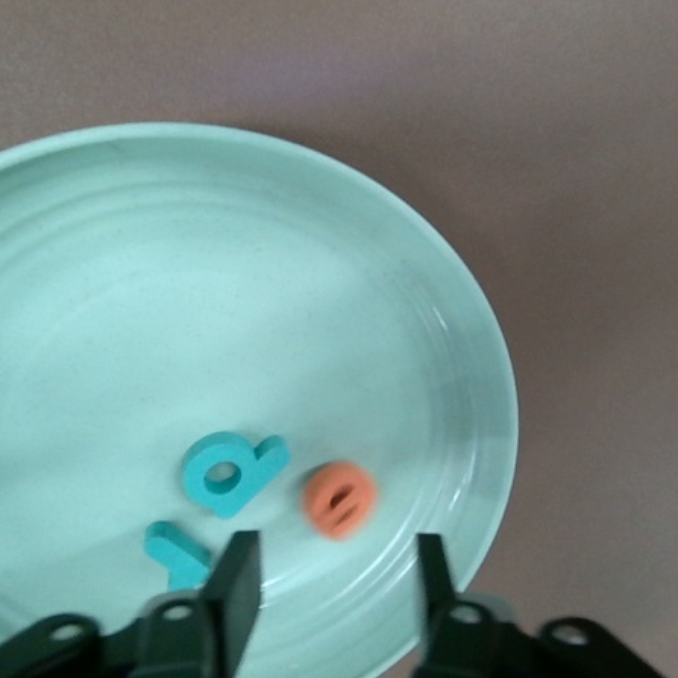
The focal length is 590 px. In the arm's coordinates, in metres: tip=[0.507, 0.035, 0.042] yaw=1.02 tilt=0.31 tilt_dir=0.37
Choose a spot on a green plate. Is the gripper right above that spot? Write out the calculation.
Green plate: at (75, 260)
Spot straight below the gripper: (320, 499)
Error right in the image ≈ -0.064 m
Error up in the image ≈ 0.084 m
Image right, in the arm's axes = (cos(yaw), sin(yaw)) = (cos(1.02), sin(1.02)) = (0.523, 0.852)
Image up, in the arm's axes = (-sin(yaw), cos(yaw)) = (-0.852, 0.523)
Move = error right × image right + error up × image up = -0.064 × (0.523, 0.852) + 0.084 × (-0.852, 0.523) = (-0.105, -0.011) m
New position = tip + move = (0.507, 0.035) + (-0.105, -0.011) = (0.402, 0.024) m
Length of the move = √((-0.105)² + (-0.011)²) = 0.106 m
Lined up (within 0.02 m)? 0.106 ≥ 0.02, so no
